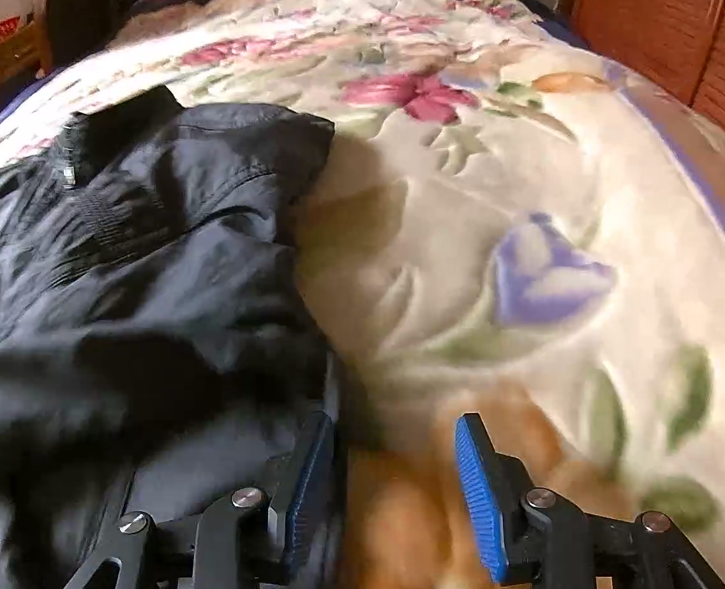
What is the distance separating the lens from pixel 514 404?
0.128 m

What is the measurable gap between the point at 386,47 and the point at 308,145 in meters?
0.334

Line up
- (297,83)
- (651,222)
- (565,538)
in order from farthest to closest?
(297,83), (651,222), (565,538)

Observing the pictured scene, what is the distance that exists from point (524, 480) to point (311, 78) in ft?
1.269

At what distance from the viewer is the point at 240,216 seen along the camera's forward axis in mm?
183

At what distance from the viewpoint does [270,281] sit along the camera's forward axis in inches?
5.33

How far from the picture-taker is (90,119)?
0.270m

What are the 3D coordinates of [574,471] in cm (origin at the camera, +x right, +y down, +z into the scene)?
(7.0, 5.9, 10.9)

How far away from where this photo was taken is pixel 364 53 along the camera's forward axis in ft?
1.396

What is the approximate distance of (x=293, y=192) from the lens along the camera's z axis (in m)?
0.198

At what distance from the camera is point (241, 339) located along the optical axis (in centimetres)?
12.1

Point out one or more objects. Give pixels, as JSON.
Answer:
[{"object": "jacket", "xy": [99, 298]}]

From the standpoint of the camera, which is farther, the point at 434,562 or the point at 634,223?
the point at 634,223

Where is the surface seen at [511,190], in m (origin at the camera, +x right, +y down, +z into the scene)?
(0.086, -0.062, 0.215)

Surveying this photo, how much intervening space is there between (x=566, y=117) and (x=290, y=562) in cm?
34.2

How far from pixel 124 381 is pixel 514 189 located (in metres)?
0.217

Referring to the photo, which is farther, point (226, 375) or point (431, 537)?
point (226, 375)

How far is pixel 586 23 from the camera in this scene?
0.830 m
